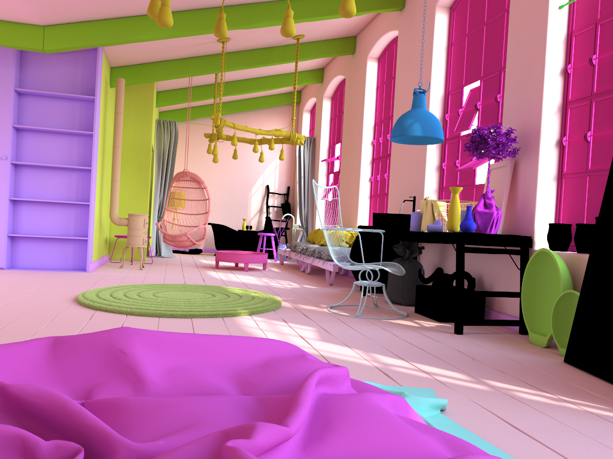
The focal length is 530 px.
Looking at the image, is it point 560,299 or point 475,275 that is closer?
point 560,299

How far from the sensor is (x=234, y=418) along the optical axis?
1064 millimetres

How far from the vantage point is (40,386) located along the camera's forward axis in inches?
39.1

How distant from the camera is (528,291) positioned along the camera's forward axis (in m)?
4.15

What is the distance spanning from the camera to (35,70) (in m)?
7.08

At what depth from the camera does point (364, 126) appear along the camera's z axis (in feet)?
28.3

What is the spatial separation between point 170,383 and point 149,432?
347mm

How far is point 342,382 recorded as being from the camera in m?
1.45

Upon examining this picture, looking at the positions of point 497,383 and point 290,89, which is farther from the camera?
point 290,89

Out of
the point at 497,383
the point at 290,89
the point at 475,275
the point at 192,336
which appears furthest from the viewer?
the point at 290,89

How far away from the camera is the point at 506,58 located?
4.91m

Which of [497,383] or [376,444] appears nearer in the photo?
[376,444]

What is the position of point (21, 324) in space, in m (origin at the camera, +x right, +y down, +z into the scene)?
(-1.96, 0.61, 3.65)

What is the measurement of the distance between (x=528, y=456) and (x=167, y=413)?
1.48 meters

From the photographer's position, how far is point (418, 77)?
22.0 feet

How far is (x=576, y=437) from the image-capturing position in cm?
215

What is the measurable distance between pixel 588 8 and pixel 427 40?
8.10 ft

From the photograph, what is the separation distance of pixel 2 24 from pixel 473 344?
19.9 feet

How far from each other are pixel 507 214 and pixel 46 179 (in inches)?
230

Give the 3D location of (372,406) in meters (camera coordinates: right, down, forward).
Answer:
(0.15, 0.39, 1.22)

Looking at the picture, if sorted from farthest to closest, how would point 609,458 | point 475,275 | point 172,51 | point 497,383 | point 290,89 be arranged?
point 290,89, point 172,51, point 475,275, point 497,383, point 609,458

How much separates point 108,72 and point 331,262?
444 centimetres

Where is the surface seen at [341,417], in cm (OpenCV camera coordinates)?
(7, 38, 112)
